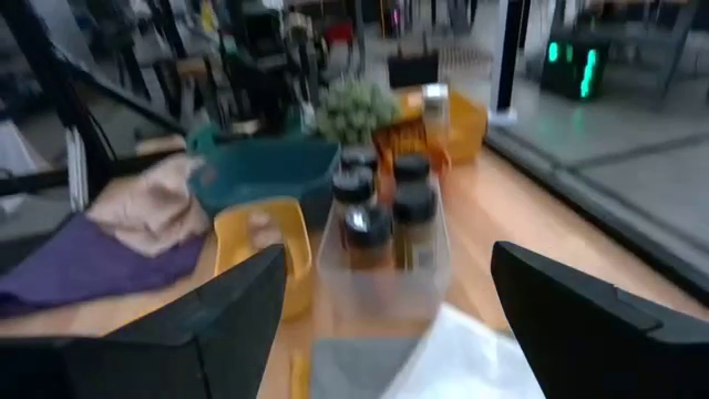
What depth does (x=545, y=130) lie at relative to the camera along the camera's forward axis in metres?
2.285

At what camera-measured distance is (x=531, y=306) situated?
3.37 inches

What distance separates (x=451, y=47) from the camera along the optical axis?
357.6cm

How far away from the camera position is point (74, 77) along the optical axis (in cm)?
64.2

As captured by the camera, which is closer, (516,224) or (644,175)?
(516,224)

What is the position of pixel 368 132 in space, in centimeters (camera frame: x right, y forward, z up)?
(2.2, 57.7, 10.8)

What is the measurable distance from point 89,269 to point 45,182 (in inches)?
17.26

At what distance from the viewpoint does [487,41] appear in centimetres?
352.8

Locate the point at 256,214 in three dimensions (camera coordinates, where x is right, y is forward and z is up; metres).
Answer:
(-0.124, 0.452, -0.019)

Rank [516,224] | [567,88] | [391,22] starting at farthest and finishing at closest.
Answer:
[391,22] → [567,88] → [516,224]

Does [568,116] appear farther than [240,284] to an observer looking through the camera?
Yes

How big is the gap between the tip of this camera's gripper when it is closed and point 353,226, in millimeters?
226

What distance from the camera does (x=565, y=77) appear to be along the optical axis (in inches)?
103.15

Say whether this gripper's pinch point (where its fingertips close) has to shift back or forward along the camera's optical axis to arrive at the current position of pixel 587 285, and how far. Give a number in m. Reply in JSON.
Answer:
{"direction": "back", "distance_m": 0.035}

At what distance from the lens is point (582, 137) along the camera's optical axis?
2143mm

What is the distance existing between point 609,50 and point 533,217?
103.57 inches

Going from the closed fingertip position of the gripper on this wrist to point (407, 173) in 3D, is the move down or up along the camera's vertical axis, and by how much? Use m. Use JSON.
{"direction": "up", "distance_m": 0.048}

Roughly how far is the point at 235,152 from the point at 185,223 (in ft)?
0.445

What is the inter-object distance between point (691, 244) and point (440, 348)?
5.318 feet

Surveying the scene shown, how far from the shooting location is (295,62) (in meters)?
0.551

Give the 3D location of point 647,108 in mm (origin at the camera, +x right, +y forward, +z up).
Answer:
(1977, 2388, 617)

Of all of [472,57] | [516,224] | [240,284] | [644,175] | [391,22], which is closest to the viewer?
[240,284]

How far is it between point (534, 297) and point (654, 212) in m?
1.912

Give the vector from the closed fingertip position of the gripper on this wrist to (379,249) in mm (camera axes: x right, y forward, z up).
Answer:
(13, 232, -29)

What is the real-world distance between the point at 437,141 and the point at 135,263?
0.474 m

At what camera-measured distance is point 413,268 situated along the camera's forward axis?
36.5 centimetres

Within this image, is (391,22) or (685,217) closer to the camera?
(685,217)
